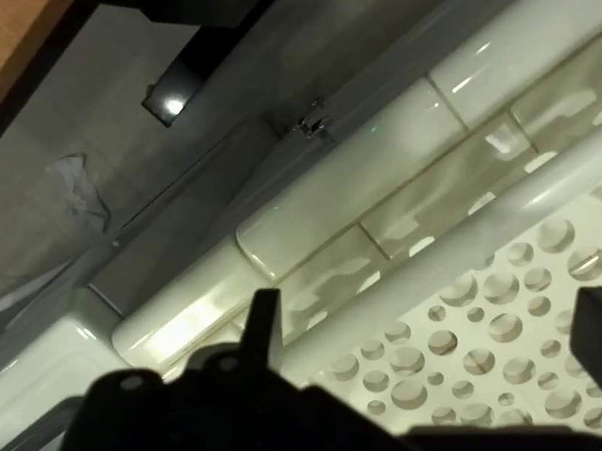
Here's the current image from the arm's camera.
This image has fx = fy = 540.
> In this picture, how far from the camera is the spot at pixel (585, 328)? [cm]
14.9 centimeters.
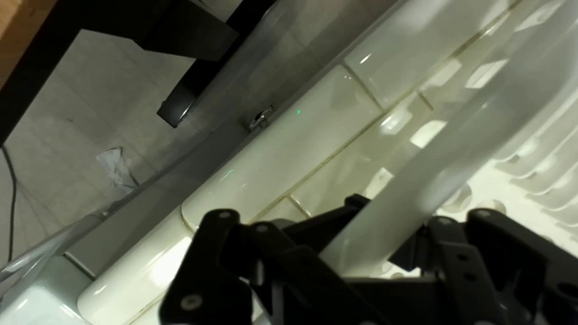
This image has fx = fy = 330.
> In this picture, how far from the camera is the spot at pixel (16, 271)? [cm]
43.4 centimeters.
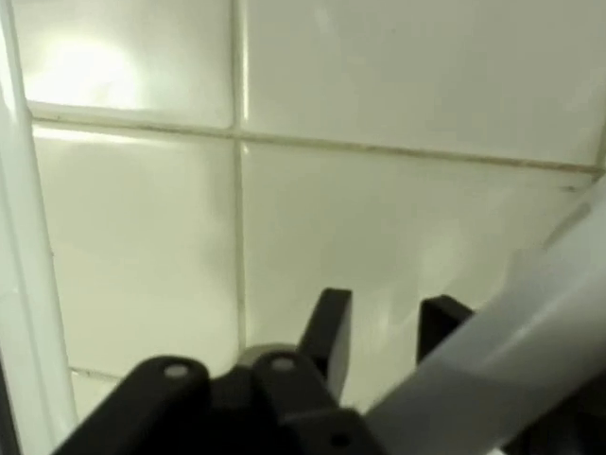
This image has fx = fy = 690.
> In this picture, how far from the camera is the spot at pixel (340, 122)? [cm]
21.8 centimeters.
